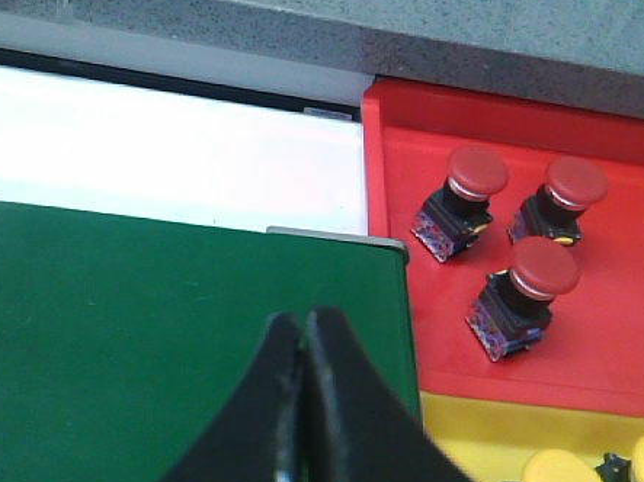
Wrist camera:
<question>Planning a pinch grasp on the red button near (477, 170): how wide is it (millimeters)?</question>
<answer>35 millimeters</answer>
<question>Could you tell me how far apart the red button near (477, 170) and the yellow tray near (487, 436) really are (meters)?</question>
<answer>Roughly 0.150 meters.</answer>
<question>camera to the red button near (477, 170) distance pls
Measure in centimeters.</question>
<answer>Roughly 43.0 centimeters from the viewpoint.</answer>
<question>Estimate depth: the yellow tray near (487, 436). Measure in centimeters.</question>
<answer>About 39.2 centimeters from the camera.</answer>
